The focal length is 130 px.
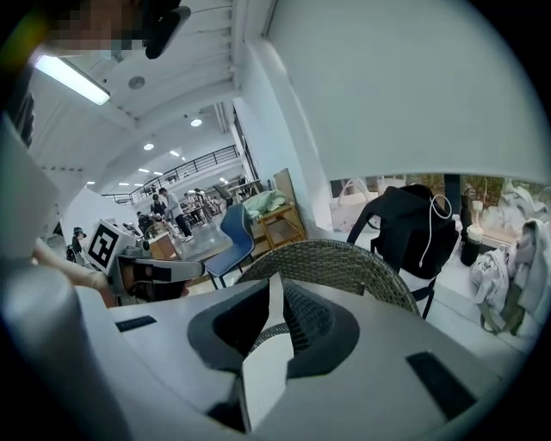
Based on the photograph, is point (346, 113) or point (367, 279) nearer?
point (367, 279)

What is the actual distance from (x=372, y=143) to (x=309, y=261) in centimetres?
70.9

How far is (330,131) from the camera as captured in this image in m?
0.785

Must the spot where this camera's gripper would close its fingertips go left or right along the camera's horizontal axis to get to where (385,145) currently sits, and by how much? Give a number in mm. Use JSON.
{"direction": "right", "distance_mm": 569}

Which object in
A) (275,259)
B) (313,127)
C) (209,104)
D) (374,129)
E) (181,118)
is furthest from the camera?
(181,118)

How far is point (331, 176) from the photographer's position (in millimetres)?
998

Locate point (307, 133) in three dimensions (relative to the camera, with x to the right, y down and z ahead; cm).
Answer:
(29.0, -72.6, 96.8)

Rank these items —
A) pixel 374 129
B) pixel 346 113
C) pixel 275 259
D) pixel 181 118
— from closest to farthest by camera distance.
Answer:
pixel 275 259
pixel 374 129
pixel 346 113
pixel 181 118

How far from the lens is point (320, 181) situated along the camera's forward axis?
106.7 centimetres

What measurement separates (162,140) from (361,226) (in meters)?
7.699

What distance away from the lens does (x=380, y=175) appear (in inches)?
23.41

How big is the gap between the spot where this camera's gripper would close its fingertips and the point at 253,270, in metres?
0.362

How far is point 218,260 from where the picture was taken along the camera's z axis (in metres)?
1.027

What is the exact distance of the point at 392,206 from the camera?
32.5 cm

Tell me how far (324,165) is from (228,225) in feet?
3.337

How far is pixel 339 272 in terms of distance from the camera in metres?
0.315

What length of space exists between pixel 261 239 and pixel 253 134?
1.813 metres

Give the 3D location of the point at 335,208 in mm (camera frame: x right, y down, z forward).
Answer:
(410, -68, 812)

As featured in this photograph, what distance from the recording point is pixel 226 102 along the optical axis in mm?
3999

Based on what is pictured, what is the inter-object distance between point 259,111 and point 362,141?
1.352 meters

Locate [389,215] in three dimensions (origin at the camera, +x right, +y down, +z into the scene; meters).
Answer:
(0.359, -0.011, 0.323)

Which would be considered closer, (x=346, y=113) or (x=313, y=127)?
(x=346, y=113)

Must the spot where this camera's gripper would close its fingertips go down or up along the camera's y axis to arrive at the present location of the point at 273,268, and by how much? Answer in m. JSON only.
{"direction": "down", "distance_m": 0.119}

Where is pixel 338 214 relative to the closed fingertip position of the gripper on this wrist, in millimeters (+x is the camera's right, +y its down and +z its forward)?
(438, -87, 698)

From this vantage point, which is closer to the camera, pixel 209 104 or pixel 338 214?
pixel 338 214

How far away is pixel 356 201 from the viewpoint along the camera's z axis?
2.235 feet

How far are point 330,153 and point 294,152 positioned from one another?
0.953ft
